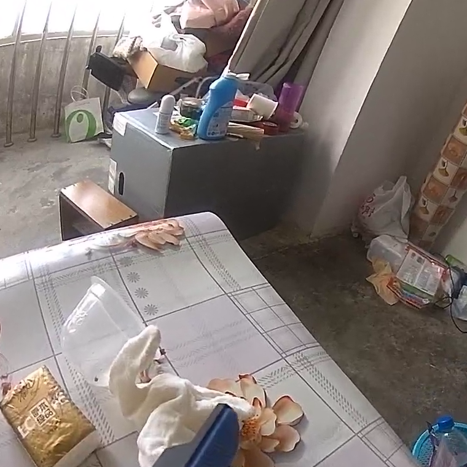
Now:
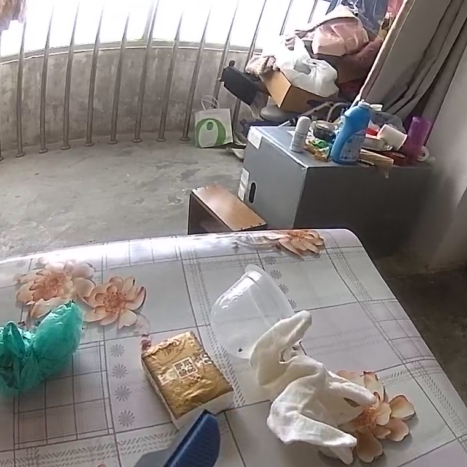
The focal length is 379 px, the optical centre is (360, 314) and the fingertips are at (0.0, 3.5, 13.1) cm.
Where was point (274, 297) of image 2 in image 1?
[123, 311]
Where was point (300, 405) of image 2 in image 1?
[166, 438]
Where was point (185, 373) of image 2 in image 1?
[43, 419]
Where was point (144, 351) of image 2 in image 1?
[3, 399]
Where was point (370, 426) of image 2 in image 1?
[256, 440]
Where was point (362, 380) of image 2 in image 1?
[239, 386]
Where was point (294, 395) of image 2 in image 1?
[158, 427]
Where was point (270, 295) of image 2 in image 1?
[118, 308]
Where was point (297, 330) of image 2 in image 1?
[147, 350]
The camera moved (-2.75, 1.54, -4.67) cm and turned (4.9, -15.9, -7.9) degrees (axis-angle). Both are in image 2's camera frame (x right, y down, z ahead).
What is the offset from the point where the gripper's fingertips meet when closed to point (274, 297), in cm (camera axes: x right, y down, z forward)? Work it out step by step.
In image 1: (123, 311)
Lens distortion: too large to triangulate
Depth ≈ 31.1 cm
Right of the camera = (x - centre x) × depth / focal length = (274 - 360) × 31.1 / 379 = -7.1 cm
Down from the camera = (y - centre y) × depth / focal length = (297 - 314) × 31.1 / 379 = -1.4 cm
From the fingertips = (right, down, depth) - fingertips = (-7.1, -1.4, 31.1) - (0.0, 3.5, 13.1) = (-7.1, -4.9, 18.0) cm
If I closed now, would that point be between the fingertips? no
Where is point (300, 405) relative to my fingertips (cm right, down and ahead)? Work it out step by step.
In image 1: (166, 438)
Lens distortion: too large to triangulate
Depth ≈ 26.9 cm
Right of the camera ≈ -4.4 cm
Down from the camera ≈ 6.6 cm
From the fingertips = (right, down, depth) - fingertips = (-4.4, 6.6, 26.9) - (0.0, 3.5, 13.1) = (-4.4, 3.1, 13.8) cm
If I closed now, would that point be between the fingertips? no
